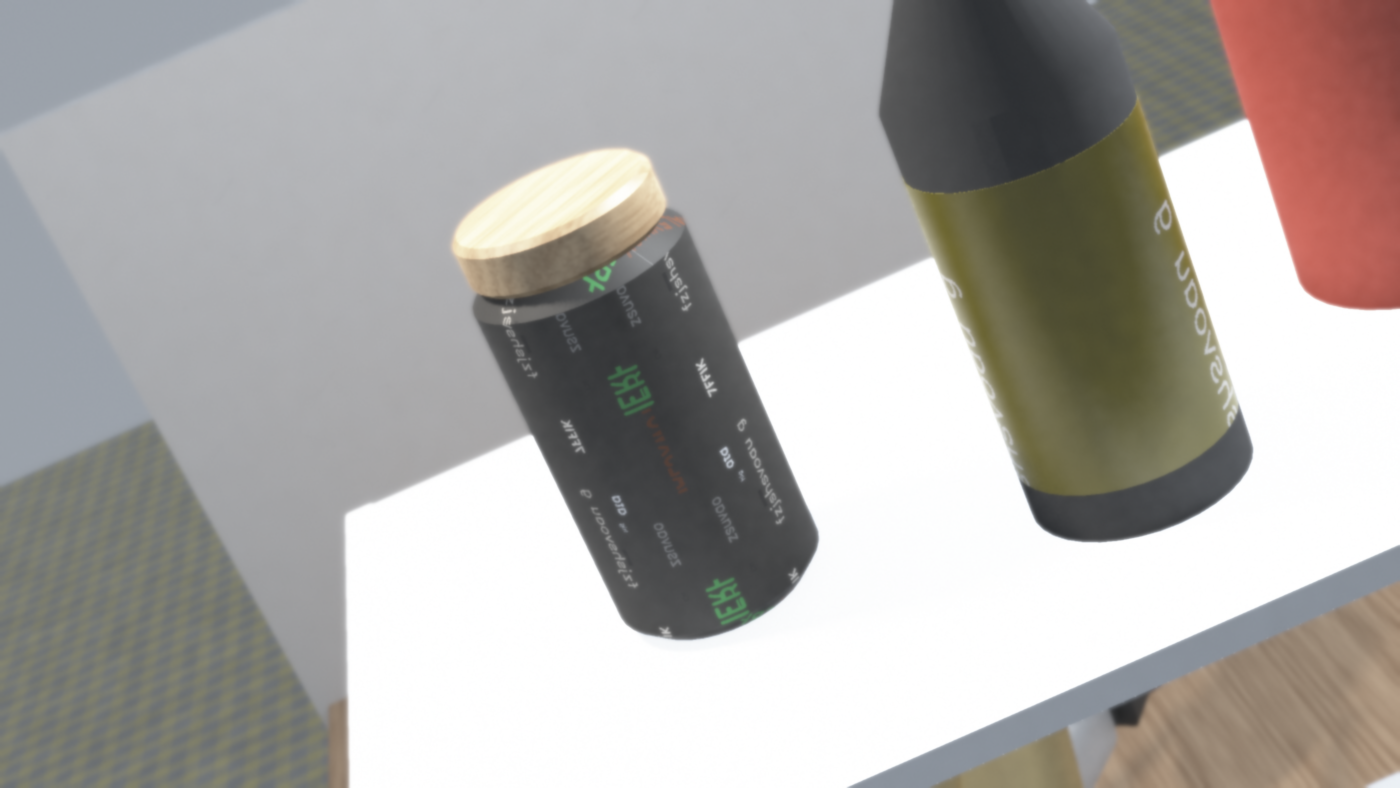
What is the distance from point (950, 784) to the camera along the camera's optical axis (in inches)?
39.30

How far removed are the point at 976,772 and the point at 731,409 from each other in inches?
17.96

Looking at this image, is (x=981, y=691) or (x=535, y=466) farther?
(x=535, y=466)

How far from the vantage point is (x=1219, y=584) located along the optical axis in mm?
535

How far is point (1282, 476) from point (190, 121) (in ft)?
4.344

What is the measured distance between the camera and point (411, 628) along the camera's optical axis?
0.683 m

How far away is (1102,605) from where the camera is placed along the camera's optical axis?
1.795 feet

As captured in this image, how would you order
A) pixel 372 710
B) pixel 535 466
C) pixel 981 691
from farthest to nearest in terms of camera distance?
1. pixel 535 466
2. pixel 372 710
3. pixel 981 691

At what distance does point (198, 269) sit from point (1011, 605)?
132.9 cm

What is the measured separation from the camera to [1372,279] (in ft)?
2.025

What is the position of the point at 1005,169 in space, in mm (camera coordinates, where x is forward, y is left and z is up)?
(526, -72, 53)

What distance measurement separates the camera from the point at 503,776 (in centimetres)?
58.6

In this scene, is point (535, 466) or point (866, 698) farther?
point (535, 466)

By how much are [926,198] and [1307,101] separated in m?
0.125

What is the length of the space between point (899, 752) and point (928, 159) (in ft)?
0.465

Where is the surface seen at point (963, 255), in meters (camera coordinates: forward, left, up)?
(0.545, -0.065, 0.034)

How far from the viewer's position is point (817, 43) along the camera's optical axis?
180.5cm

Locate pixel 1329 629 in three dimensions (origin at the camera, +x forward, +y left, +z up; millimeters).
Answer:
(1487, -421, -158)

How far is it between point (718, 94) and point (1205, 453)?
127.6 cm

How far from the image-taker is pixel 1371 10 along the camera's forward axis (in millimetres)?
577

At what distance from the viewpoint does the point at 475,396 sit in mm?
1869

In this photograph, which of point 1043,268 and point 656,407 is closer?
point 1043,268

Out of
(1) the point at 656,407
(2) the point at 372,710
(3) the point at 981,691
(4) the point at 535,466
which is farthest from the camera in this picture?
(4) the point at 535,466
